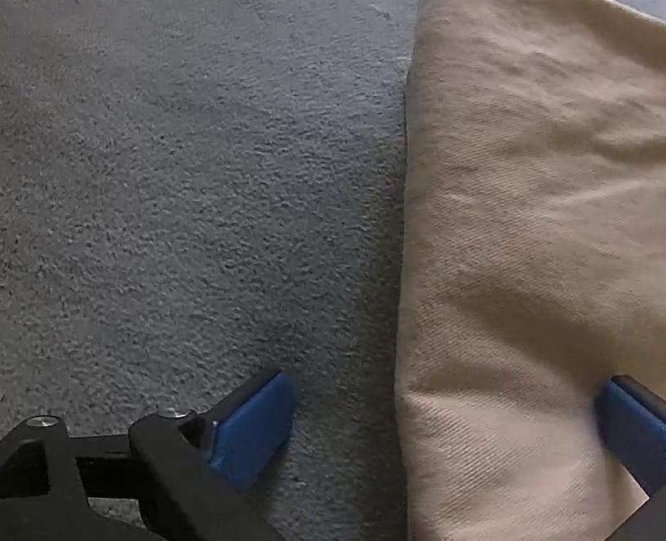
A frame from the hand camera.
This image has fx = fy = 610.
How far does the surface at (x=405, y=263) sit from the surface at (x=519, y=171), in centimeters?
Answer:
Roughly 4.0 centimeters in a straight line.
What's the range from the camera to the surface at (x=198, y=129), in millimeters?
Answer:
Roughly 188 millimeters.
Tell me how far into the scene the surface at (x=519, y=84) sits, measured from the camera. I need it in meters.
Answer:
I'd say 0.164 meters.
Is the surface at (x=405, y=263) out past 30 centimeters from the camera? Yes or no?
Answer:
no
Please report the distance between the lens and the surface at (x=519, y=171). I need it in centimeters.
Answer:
Around 15.4 centimeters.
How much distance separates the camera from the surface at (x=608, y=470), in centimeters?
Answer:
It's roughly 13.2 centimeters from the lens.
